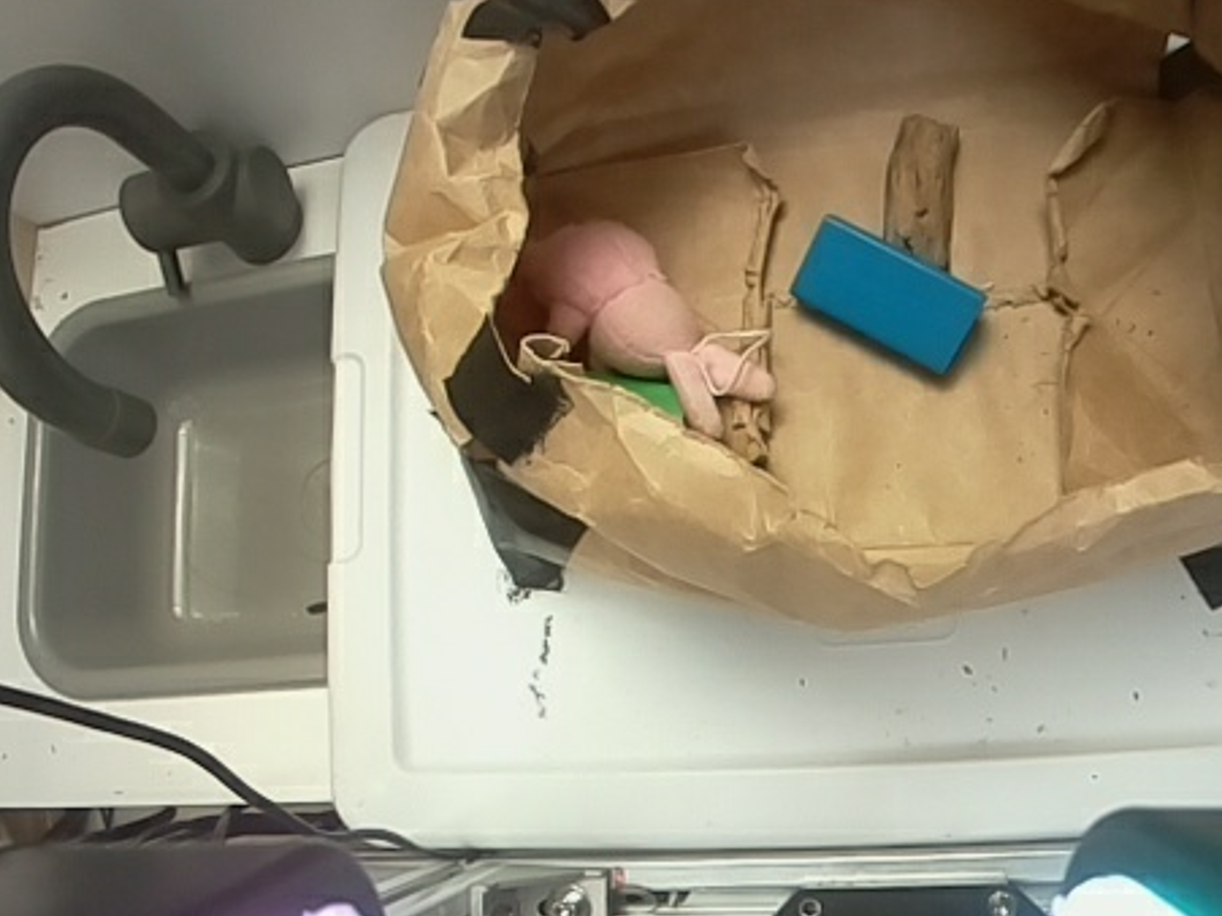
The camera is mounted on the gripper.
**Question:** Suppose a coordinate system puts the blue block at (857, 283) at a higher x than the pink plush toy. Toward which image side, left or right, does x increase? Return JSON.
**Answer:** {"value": "right"}

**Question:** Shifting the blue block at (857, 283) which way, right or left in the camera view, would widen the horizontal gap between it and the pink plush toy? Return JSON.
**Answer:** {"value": "right"}

